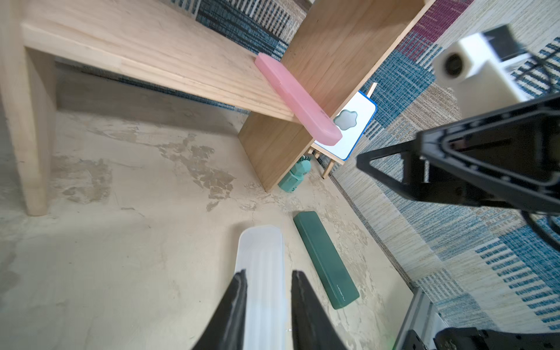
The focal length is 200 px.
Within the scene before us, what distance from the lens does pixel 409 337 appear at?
44.5 centimetres

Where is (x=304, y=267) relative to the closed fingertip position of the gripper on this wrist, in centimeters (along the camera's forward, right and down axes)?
(31.6, 7.1, 14.1)

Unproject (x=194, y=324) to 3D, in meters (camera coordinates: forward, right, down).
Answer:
(0.248, -0.097, 0.184)

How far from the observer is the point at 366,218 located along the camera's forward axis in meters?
0.744

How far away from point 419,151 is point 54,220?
0.385 m

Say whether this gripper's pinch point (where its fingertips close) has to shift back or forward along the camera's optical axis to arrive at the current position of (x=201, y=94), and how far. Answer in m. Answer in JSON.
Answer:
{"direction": "forward", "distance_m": 0.113}

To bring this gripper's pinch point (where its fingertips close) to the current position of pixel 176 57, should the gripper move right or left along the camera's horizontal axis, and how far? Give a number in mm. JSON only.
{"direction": "left", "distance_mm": 99}

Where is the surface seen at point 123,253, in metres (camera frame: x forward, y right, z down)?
(0.255, -0.192, 0.102)

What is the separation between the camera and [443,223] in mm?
584

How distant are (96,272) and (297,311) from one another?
0.884 ft

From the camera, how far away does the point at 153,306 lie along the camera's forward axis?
0.238m

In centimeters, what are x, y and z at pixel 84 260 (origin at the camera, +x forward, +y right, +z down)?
(23.1, -22.0, 10.0)

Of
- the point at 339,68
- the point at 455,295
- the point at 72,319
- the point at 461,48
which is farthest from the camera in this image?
the point at 455,295

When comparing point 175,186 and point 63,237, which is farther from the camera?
point 175,186

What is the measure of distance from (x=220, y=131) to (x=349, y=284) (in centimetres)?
47.6

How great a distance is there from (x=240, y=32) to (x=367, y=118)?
480 millimetres

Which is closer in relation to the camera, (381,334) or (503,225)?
(381,334)

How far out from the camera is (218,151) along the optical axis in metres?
0.494

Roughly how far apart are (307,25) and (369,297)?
588 mm

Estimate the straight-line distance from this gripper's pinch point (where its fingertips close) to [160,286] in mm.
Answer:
233

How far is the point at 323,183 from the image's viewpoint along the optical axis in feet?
2.298

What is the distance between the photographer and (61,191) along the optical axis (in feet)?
0.857

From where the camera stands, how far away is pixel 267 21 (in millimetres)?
551

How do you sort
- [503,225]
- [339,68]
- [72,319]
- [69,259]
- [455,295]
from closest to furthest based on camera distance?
[72,319] → [69,259] → [339,68] → [503,225] → [455,295]

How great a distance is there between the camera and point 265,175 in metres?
0.504

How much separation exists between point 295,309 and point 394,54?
33.05 inches
